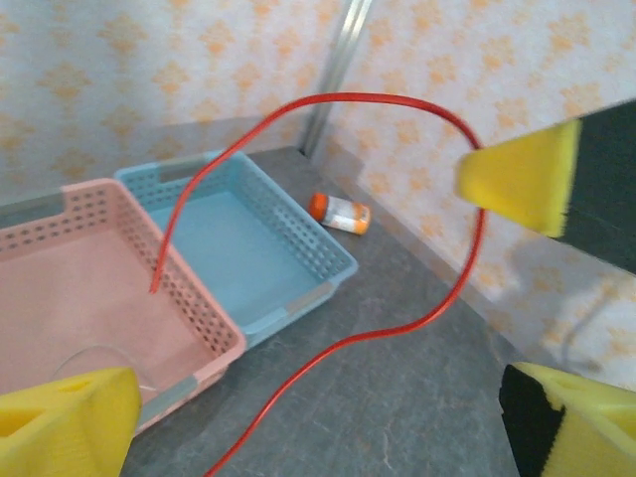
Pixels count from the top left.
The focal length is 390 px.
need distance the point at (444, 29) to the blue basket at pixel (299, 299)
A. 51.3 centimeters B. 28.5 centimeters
A.

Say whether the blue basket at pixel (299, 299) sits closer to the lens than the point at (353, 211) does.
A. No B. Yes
B.

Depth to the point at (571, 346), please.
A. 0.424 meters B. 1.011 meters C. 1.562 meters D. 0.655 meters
D.

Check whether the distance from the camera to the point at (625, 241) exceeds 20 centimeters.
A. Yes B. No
B.

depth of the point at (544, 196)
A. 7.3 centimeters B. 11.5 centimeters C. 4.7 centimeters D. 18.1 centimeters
B.

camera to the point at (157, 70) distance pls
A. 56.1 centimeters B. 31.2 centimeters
A.

